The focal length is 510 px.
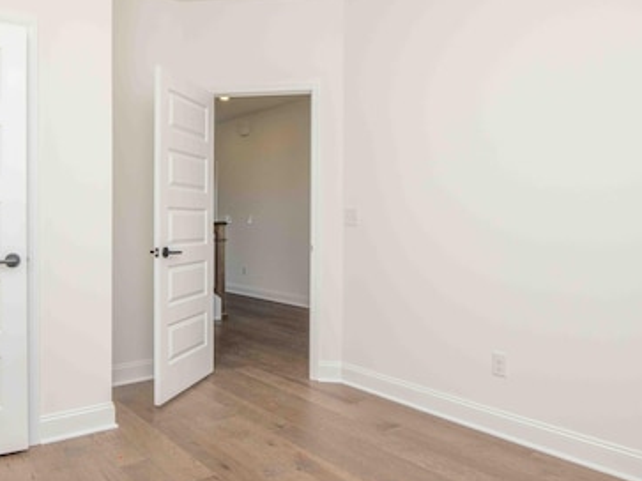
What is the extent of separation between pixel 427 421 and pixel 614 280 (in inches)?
50.4

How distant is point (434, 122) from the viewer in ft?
10.7

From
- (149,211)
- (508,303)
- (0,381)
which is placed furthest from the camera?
(149,211)

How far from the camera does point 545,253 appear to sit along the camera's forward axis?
112 inches

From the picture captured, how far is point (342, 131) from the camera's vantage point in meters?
3.78

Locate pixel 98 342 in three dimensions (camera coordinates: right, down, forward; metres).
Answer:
(-1.25, 0.57, 2.77)

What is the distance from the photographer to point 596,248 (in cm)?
268

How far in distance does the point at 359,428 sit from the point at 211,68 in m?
2.75

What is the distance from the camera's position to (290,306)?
6736mm

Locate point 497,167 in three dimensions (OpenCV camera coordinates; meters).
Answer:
(0.97, -0.41, 3.00)

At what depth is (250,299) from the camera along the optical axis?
7273mm

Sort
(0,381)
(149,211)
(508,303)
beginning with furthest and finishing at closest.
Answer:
(149,211), (508,303), (0,381)

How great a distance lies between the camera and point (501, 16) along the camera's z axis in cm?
295

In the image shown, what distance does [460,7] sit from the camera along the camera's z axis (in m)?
3.12

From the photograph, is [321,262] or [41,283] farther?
[321,262]

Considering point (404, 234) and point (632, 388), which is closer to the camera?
point (632, 388)

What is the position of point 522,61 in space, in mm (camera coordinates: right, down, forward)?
(1064, -969, 2884)

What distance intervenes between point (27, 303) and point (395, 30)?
2.79 metres

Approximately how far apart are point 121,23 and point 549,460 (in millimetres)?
3753

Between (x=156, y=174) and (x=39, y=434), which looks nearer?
(x=39, y=434)

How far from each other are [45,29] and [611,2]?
2.81 m

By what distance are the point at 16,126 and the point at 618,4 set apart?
2.95 metres

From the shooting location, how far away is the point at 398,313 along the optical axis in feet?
11.4
